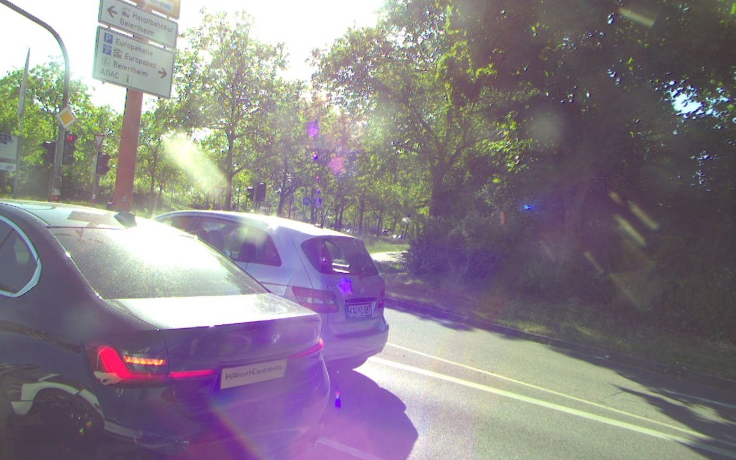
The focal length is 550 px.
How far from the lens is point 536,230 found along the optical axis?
58.3ft

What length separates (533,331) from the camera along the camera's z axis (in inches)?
449

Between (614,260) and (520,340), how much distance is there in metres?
4.29

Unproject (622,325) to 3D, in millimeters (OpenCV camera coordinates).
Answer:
(5475, 1996, 12524)

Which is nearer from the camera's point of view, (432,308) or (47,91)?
(432,308)

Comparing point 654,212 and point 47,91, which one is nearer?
point 654,212

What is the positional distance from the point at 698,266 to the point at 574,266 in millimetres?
2585

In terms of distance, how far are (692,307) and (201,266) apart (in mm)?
11784

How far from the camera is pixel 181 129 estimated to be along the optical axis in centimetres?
3683

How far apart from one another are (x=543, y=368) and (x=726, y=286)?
5960 mm

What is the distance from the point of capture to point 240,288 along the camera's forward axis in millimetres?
3251

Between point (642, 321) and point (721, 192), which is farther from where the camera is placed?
point (721, 192)

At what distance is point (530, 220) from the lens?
1826 centimetres

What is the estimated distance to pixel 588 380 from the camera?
320 inches

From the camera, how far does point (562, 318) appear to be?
12885 mm

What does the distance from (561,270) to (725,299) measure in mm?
3419

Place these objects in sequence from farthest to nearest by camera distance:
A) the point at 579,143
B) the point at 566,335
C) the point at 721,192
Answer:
the point at 721,192, the point at 579,143, the point at 566,335

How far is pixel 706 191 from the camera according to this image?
1624cm

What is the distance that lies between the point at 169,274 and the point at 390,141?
27.3m

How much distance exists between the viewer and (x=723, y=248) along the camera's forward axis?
14.1 metres

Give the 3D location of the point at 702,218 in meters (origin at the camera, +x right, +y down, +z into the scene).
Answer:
(8.49, -0.28, 14.99)

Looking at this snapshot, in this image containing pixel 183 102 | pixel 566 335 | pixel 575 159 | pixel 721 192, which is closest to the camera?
pixel 566 335

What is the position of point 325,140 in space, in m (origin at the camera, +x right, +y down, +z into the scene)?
(-2.40, -4.81, 30.76)
